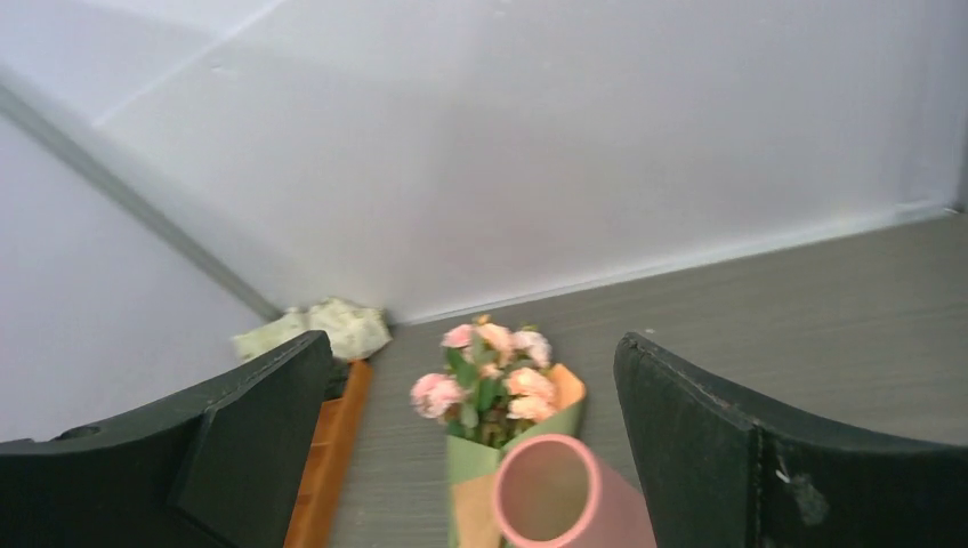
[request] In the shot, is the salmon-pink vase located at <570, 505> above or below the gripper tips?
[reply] The salmon-pink vase located at <570, 505> appears below the gripper tips in the shot.
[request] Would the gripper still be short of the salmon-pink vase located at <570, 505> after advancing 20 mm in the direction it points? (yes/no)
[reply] yes
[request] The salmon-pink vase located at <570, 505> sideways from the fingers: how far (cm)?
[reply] About 8.3 cm right.
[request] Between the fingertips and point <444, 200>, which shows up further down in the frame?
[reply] The fingertips are further down in the frame.
